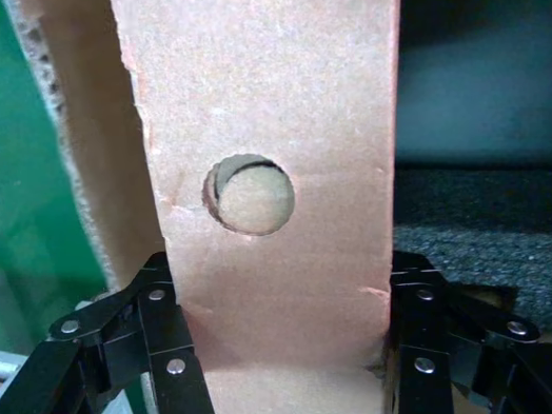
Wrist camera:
### Where along the depth axis is the point at (x=405, y=137), counting from the camera?
(A) 37.1 cm
(B) 23.0 cm
A

### Where along the depth axis is the point at (x=538, y=103), counting from the camera?
(A) 70.5 cm
(B) 15.5 cm
(C) 33.1 cm
C

### Where along the depth axis is the point at (x=420, y=174), counting from the camera?
(A) 54.7 cm
(B) 35.6 cm
B

### Where along the depth axis is the point at (x=192, y=397), counting from the camera?
(A) 12.9 cm
(B) 5.9 cm
(C) 4.0 cm
(D) 8.7 cm
D

### Where along the depth axis is the point at (x=523, y=16), counting from the camera?
(A) 31.1 cm
(B) 16.4 cm
A

### Where along the depth axis is the point at (x=469, y=136), counting from the camera?
(A) 35.6 cm
(B) 16.3 cm
A

### How far into the scene is the point at (x=322, y=331), counting from the camera?
(A) 18.1 cm
(B) 5.4 cm
(C) 12.1 cm
(D) 8.1 cm
C

